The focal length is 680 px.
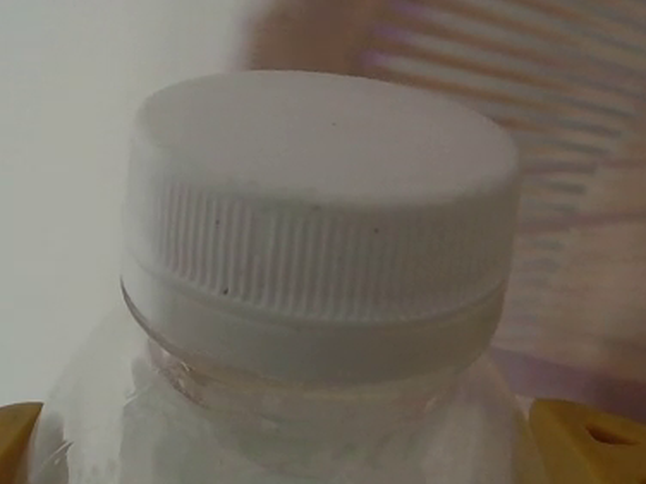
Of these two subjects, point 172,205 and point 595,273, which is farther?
point 595,273

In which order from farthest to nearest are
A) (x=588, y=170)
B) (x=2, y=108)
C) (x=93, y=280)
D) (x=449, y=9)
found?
(x=93, y=280)
(x=2, y=108)
(x=588, y=170)
(x=449, y=9)

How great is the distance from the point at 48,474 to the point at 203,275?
3.5 cm

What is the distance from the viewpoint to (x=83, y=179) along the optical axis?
305 millimetres

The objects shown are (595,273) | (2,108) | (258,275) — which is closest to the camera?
(258,275)

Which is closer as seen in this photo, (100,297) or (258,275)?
(258,275)

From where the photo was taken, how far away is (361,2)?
0.12 meters

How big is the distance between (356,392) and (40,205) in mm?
254

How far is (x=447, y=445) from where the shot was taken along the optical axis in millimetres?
93

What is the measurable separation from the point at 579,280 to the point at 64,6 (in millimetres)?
234

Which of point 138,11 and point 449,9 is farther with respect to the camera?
point 138,11

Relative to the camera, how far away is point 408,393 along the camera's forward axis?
90 millimetres

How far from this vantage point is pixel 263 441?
0.08 m

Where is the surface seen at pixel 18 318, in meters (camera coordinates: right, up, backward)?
(-0.141, -0.035, -0.307)

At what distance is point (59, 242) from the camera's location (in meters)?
0.31

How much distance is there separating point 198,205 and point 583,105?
11.0 cm

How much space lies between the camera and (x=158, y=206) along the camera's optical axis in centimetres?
8.0

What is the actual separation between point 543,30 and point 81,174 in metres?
0.23

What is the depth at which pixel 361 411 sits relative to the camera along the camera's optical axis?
0.09m

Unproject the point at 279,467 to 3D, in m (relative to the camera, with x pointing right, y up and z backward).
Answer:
(-0.005, -0.027, -0.083)

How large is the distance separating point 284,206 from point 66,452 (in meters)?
0.05

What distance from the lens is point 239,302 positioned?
7.8 cm

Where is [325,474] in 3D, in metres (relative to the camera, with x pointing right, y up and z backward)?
(0.000, -0.028, -0.084)
